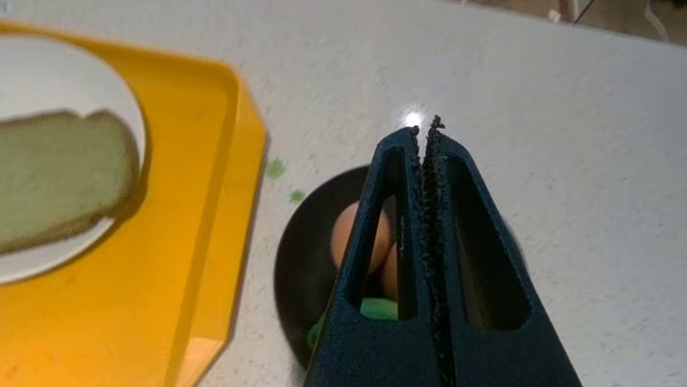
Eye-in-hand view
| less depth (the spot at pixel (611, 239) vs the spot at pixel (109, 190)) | the spot at pixel (109, 190) |
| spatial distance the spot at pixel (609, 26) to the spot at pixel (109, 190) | 1759 mm |
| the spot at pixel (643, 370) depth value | 469 mm |
